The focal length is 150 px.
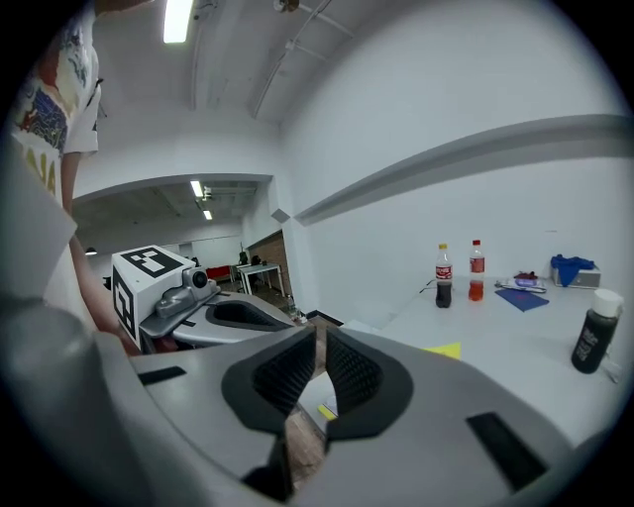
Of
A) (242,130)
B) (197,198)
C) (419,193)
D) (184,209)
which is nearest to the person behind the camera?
(419,193)

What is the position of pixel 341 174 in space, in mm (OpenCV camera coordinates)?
(188, -675, 1180)

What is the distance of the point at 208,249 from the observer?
4872 millimetres

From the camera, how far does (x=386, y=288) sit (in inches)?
45.79

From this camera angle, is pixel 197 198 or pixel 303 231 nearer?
pixel 303 231

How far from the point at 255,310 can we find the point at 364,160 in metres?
1.180

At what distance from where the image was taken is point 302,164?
1.622 meters

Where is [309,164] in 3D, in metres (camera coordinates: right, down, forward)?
(-0.106, -0.989, 1.515)

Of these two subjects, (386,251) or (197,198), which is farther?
(197,198)

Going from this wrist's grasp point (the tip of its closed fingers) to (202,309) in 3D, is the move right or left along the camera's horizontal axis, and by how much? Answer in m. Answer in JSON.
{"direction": "left", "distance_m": 0.111}

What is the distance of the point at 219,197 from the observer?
13.233 feet

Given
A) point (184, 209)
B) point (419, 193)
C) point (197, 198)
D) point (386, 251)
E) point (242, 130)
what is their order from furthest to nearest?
point (184, 209) > point (197, 198) > point (242, 130) > point (386, 251) > point (419, 193)

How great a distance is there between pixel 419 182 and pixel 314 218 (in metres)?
1.274

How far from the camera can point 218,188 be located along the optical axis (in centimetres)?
299.8

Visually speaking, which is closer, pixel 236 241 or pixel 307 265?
pixel 307 265

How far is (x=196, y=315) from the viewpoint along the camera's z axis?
0.371 feet

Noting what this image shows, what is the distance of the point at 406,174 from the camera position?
87.3 centimetres

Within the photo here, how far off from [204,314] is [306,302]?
6.890 feet

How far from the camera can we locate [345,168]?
1.133 m

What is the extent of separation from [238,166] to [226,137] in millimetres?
511

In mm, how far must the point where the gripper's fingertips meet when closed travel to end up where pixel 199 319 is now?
102

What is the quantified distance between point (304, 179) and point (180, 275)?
1.763 m

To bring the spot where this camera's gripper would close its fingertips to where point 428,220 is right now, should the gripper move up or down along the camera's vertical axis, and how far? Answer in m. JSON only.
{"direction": "up", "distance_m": 0.268}

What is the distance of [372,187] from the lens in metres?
1.115

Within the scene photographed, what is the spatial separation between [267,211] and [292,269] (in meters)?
1.596

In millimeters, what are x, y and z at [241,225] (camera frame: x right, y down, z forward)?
(-3049, -1131, 5428)

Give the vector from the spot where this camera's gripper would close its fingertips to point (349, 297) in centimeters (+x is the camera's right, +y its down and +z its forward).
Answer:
(33.3, 42.0, 147.0)
